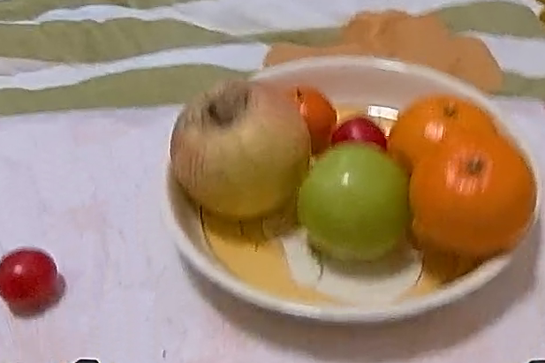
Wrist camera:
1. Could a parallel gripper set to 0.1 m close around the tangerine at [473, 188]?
yes
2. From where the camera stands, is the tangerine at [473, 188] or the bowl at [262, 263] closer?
the tangerine
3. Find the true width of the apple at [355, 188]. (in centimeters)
5.3 cm
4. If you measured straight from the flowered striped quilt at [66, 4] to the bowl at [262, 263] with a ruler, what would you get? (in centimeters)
78.0 cm
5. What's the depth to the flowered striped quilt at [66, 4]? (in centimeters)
93.8 cm
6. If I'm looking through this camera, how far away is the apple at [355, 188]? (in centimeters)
31.1 cm
